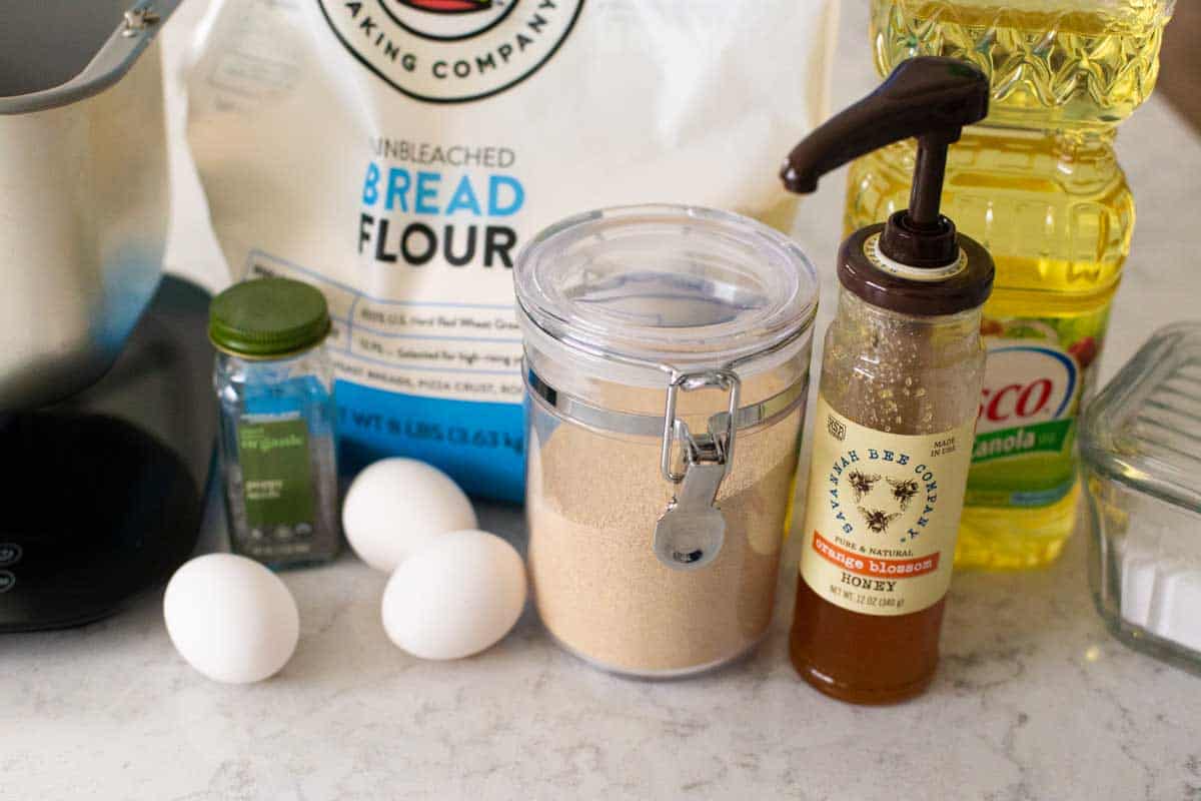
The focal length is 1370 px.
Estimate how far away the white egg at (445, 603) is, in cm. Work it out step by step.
Edges: (382, 594), (528, 594)
Physical size ≈ 7.6 cm
Size in pixels = 528 - 382 = 146 px
Distance = focal length * physical size / size in pixels = 1370 * 7.6 / 146 = 71.3 cm
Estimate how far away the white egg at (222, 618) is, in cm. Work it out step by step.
Edges: (163, 618), (300, 618)
Physical size ≈ 6.9 cm
Size in pixels = 300 - 163 = 137 px
Distance = focal length * physical size / size in pixels = 1370 * 6.9 / 137 = 69.0 cm
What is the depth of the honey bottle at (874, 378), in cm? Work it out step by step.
Edges: (887, 76), (899, 704)
Physical size ≈ 29.4 cm
Size in pixels = sqrt((899 - 887)^2 + (704 - 76)^2) = 628 px
Distance = focal length * physical size / size in pixels = 1370 * 29.4 / 628 = 64.1 cm
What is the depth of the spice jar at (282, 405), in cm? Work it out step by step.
Edges: (265, 276), (292, 569)
Physical size ≈ 16.6 cm
Size in pixels = sqrt((292 - 265)^2 + (569 - 276)^2) = 294 px
Distance = focal length * physical size / size in pixels = 1370 * 16.6 / 294 = 77.4 cm
